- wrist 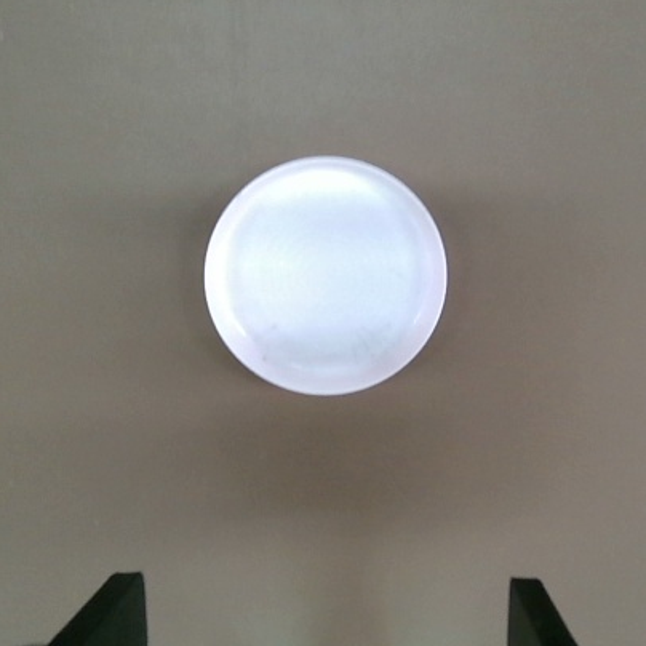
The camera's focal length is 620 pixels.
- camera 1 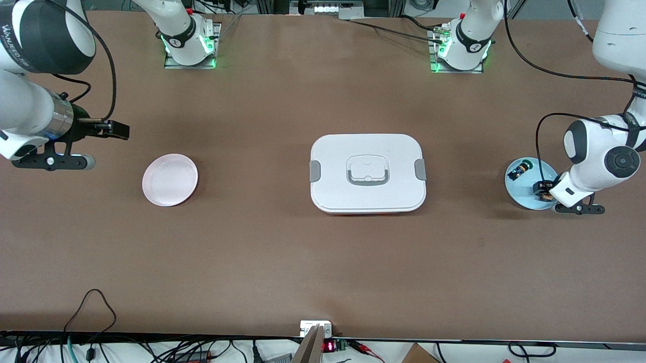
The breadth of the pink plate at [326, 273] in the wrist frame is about 18.6 centimeters.
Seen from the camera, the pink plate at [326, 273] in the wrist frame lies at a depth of 48.9 centimeters.
